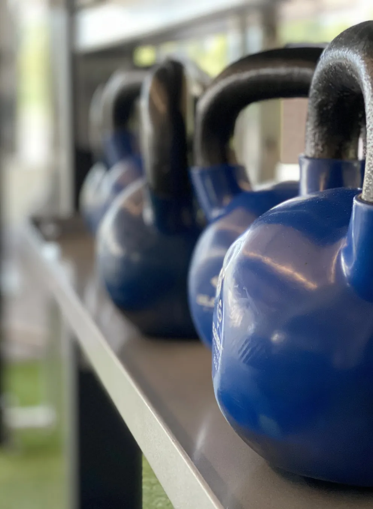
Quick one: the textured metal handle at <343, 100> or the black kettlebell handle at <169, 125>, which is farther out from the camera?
The black kettlebell handle
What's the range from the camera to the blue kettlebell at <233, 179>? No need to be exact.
102 centimetres
